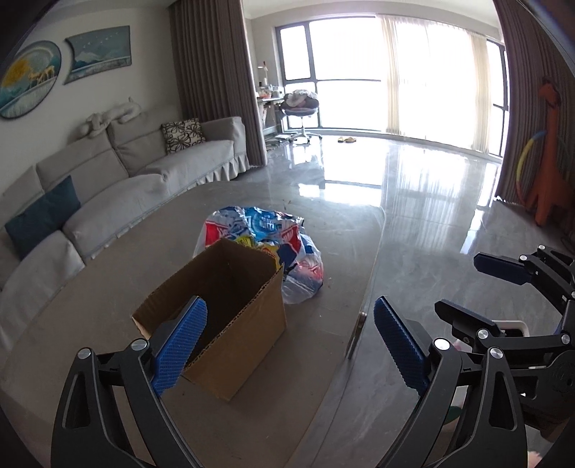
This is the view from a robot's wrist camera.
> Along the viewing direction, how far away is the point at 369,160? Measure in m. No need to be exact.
It's roughly 2.1 m from the lens.
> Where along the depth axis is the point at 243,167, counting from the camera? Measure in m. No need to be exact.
2.0 m or so.
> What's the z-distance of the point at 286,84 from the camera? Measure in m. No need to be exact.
The camera is 3.3 m from the point at 286,84.
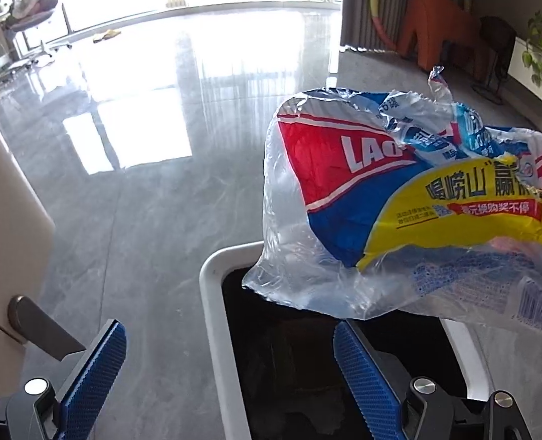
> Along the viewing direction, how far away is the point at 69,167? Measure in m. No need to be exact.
It's roughly 0.8 m from the lens.
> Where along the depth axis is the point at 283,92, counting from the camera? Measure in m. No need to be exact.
1.1 m or so.
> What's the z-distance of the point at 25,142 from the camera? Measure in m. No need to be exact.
The camera is 1.0 m from the point at 25,142.
